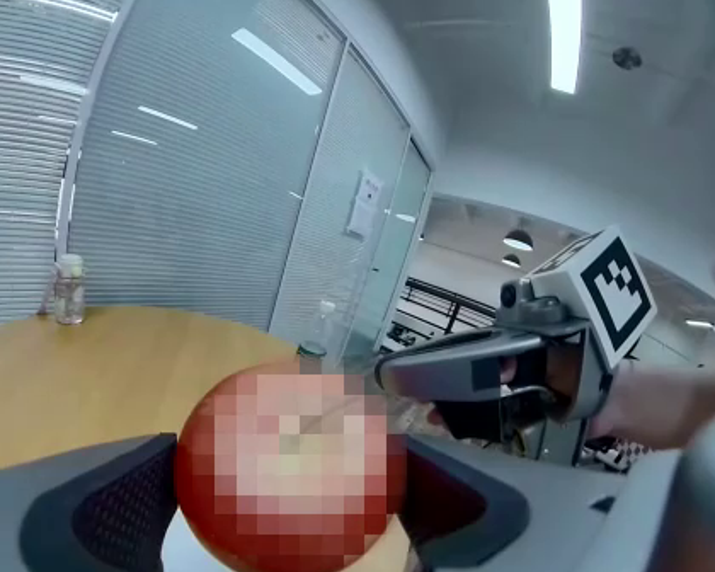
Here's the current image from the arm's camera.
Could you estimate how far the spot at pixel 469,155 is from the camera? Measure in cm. That's 325.2 cm.
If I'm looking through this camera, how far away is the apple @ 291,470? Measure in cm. Its depth is about 5.1 cm.
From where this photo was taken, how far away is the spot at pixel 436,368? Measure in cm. Estimated at 15.8 cm.
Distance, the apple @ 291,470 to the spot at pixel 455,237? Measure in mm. It's about 5216 mm.
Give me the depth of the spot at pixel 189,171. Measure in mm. Close to 799 mm.
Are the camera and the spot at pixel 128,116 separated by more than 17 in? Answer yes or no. yes
